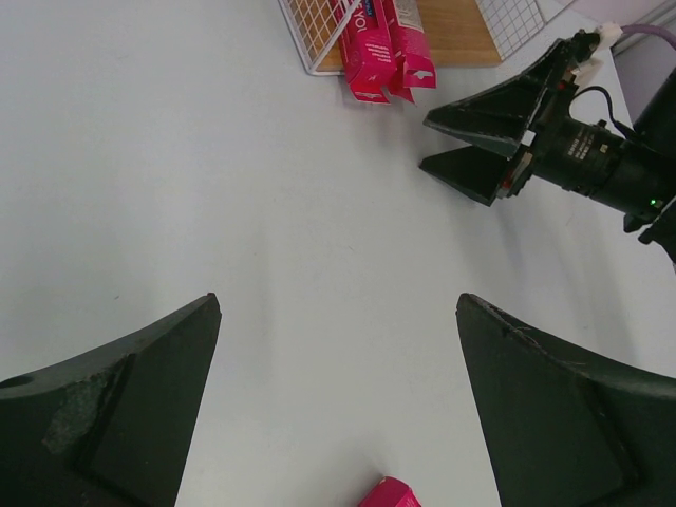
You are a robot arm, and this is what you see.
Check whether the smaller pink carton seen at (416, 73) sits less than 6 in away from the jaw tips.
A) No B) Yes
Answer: A
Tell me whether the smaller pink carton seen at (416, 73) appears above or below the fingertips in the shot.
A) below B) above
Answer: B
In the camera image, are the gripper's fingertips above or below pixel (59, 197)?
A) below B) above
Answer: A
